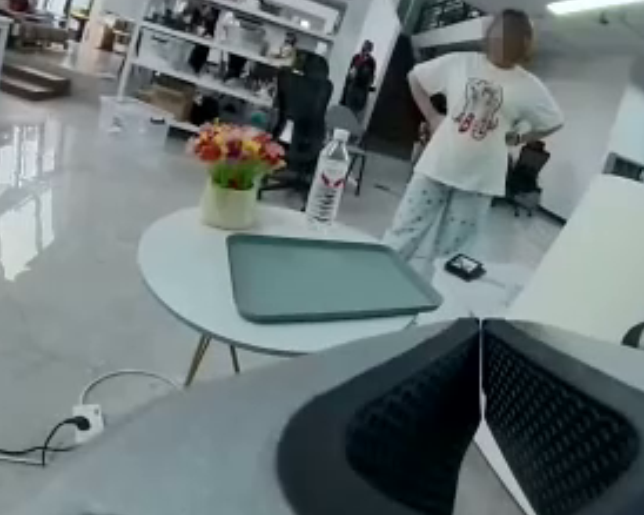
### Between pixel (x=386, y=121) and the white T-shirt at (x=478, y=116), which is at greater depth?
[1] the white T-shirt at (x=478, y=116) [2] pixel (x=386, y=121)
[2] pixel (x=386, y=121)

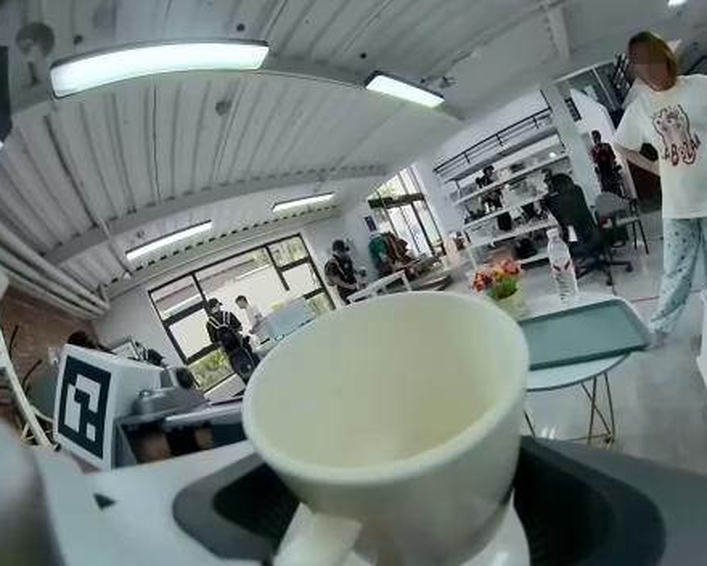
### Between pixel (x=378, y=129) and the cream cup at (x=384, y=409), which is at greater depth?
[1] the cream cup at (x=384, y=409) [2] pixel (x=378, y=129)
[2] pixel (x=378, y=129)

